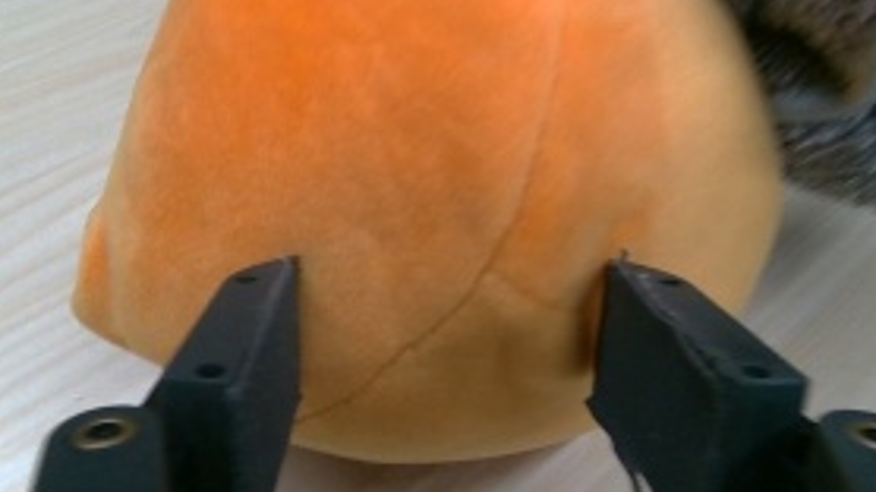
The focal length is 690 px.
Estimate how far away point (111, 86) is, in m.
0.25
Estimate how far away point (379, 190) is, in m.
0.10
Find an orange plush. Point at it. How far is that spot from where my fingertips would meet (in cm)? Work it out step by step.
Where the fingertips would meet: pixel (452, 326), depth ≈ 11.4 cm
Orange plush: pixel (445, 111), depth ≈ 11.3 cm
Forward = object depth − fingertip depth = 11.3 − 11.4 = -0.1 cm
Right of the fingertips ≈ -0.1 cm
Down from the fingertips ≈ -3.5 cm
Straight-line distance = √(forward² + right² + down²) = √((-0.1)² + (-0.1)² + (-3.5)²) = 3.5 cm
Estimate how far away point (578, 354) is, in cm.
11.4
